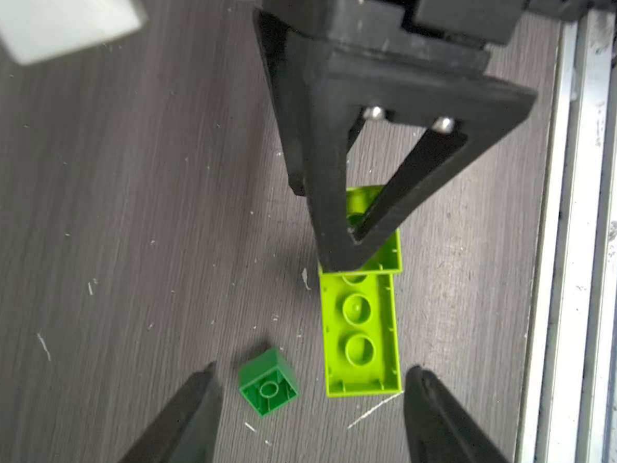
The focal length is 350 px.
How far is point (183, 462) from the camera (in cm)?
7.6
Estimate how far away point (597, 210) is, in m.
0.28
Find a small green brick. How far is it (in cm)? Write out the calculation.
Pixel: (266, 377)
Edge pixels: (244, 396), (291, 368)
Size in pixels = sqrt((291 - 244)^2 + (396 - 368)^2) = 55 px
Physical size: about 3.7 cm
Distance from the camera = focal length * physical size / size in pixels = 350 * 3.7 / 55 = 23.5 cm
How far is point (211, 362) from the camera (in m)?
0.27
